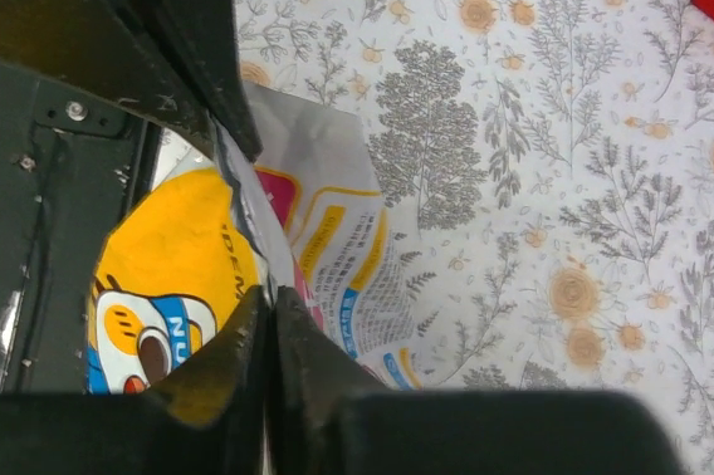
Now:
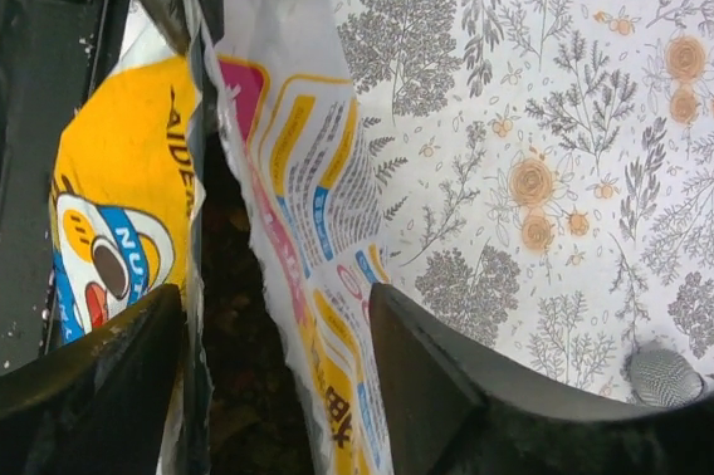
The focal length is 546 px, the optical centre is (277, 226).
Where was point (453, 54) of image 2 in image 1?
[477, 167]
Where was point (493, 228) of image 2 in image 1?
[534, 343]
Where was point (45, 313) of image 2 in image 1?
hidden
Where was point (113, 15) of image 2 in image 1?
[148, 150]
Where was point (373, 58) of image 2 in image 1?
[396, 175]
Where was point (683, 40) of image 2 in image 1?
out of view
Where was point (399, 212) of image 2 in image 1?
[430, 328]
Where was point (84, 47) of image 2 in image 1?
[121, 177]
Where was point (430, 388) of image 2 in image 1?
on the gripper
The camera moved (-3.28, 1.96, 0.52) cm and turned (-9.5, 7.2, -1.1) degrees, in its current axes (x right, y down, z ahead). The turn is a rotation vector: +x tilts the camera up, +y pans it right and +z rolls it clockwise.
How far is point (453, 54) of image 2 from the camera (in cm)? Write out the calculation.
Match in image 1: (477, 167)
Lens distortion: small
Without the rotation = (477, 167) rotated by (9.5, -7.2, 1.1) degrees = (409, 80)
Disparity in x = 409 − 453 = -44 px
Pixels from centre = 409 − 277 = 132 px
Depth = (focal length × move right − pixels from centre × move ahead) / disparity = (546 × (-3.28) − 132 × 0.52) / (-44) = (-1790.88 − 68.64) / (-44) = -1859.52 / (-44) = 42.3 cm
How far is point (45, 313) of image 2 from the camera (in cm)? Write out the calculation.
Match in image 1: hidden, so can't triangulate
Depth ≈ 38.1 cm
